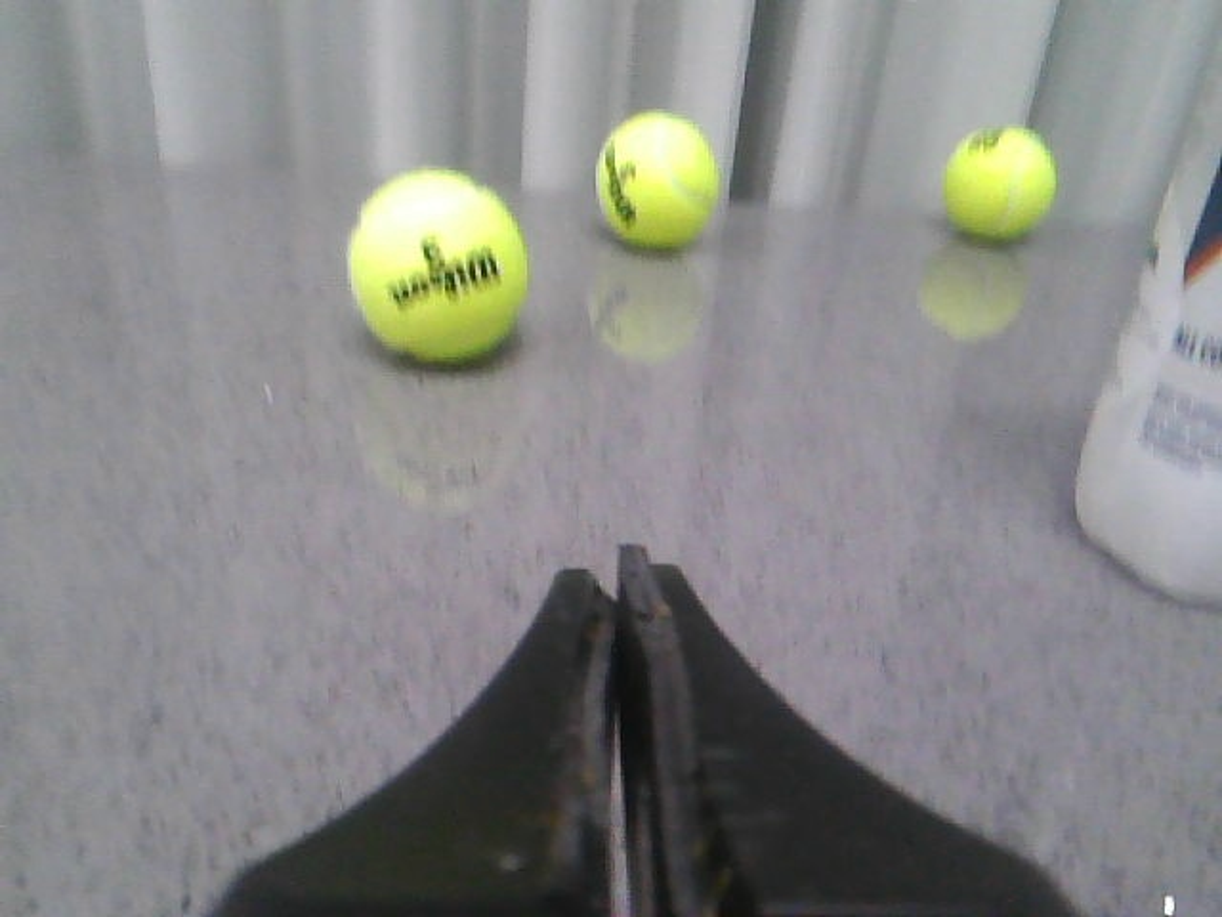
Teleop here, how wide is the Wilson-marked ball at pixel x=440, y=272 so I can set the jaws, in m? Leave out the unit.

0.066

Do you think the plain yellow-green ball at pixel x=999, y=186 or the Wilson-marked ball at pixel x=440, y=272 is closer to the camera?

Wilson-marked ball

